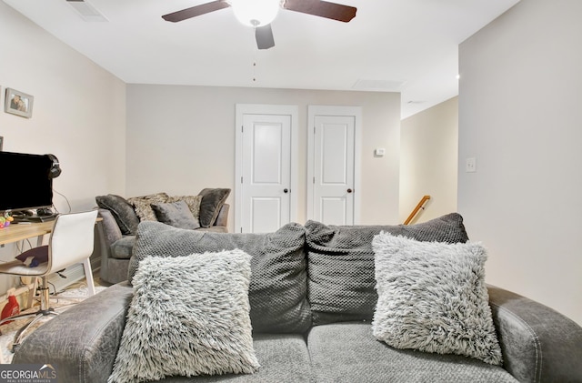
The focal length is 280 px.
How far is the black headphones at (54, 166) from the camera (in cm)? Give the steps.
Edges: (51, 154), (56, 178)
Physical size ≈ 21.7 cm
Size in pixels = √((56 - 51)² + (178 - 154)²) = 25 px
Depth = focal length × physical size / size in pixels = 280 × 21.7 / 25 = 243.0 cm
